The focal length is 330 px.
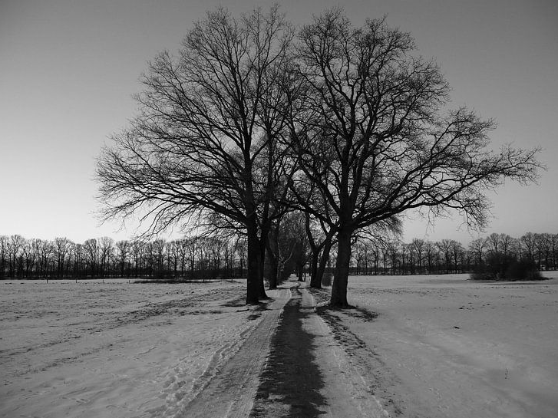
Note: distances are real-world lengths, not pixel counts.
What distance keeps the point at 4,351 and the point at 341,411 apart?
8544 millimetres

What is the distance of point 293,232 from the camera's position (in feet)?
147

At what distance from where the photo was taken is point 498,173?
13171 millimetres

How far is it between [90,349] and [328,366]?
6.06m

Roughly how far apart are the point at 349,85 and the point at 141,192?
11076mm

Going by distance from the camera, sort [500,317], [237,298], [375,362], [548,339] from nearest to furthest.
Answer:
[375,362]
[548,339]
[500,317]
[237,298]

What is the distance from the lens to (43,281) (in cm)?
7030

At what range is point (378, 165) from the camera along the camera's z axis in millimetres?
15682

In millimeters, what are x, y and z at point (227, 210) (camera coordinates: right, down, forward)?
(-2576, 70, 16696)

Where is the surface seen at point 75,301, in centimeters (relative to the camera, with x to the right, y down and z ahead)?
(-1396, 638, 2317)

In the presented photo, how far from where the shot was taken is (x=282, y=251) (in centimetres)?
4955

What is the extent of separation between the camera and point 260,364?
664cm

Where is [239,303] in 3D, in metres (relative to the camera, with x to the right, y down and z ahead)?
(-2.37, 5.65, 19.83)

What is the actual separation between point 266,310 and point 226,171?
25.0 feet

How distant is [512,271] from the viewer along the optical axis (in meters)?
51.5

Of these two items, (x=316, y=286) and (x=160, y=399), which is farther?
(x=316, y=286)

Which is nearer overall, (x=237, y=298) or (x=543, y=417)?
(x=543, y=417)

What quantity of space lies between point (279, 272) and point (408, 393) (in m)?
44.4

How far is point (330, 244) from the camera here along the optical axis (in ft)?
94.0

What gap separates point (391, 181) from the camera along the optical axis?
16014 millimetres

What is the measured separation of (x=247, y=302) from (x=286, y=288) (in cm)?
1658

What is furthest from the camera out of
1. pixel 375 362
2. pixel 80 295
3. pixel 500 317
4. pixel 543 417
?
pixel 80 295

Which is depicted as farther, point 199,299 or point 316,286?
point 316,286
